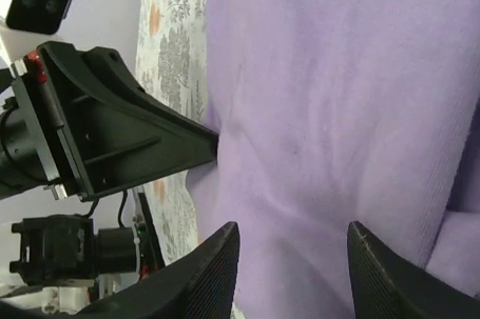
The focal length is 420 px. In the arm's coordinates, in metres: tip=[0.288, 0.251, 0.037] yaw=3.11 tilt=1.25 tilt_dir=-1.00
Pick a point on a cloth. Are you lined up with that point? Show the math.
Cloth: pixel (398, 62)
Spot straight below the gripper: (323, 228)
Offset right in the image ≈ 0.044 m
Offset up in the image ≈ 0.051 m
Image right, in the arm's axes = (cos(yaw), sin(yaw)) = (cos(3.11), sin(3.11)) = (-1.000, 0.032)
Image up, in the arm's axes = (-sin(yaw), cos(yaw)) = (-0.032, -1.000)
Move = offset right * image right + offset up * image up = 0.044 * (-1.000, 0.032) + 0.051 * (-0.032, -1.000) = (-0.046, -0.050) m
Target = tip + move = (0.288, 0.251) + (-0.046, -0.050) = (0.242, 0.201) m
Distance to move = sqrt((-0.046)^2 + (-0.050)^2) = 0.068 m
Lined up (within 0.02 m)? 0.068 >= 0.02, so no
